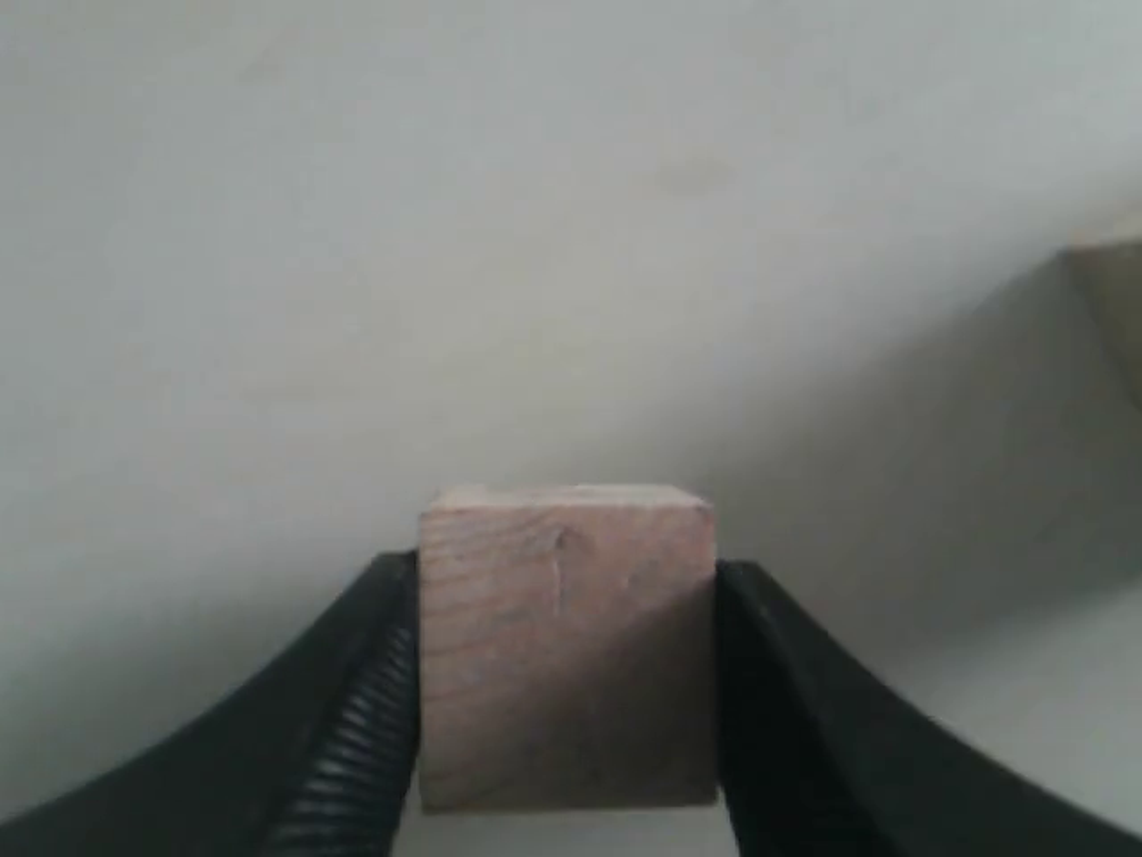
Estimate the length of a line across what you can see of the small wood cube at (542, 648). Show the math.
Physical size ≈ 3.5 cm
Edges: (422, 649), (713, 647)
Size in the image = √((713 - 422)² + (649 - 647)²) = 291 px
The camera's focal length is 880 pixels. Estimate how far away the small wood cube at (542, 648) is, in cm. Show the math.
Depth = focal length × physical size / size in the image = 880 × 3.5 / 291 = 10.6 cm
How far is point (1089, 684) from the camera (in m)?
0.197
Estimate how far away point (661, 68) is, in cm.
18.0
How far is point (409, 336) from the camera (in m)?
0.180
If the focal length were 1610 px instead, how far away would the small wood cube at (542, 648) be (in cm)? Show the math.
Depth = focal length × physical size / size in the image = 1610 × 3.5 / 291 = 19.4 cm
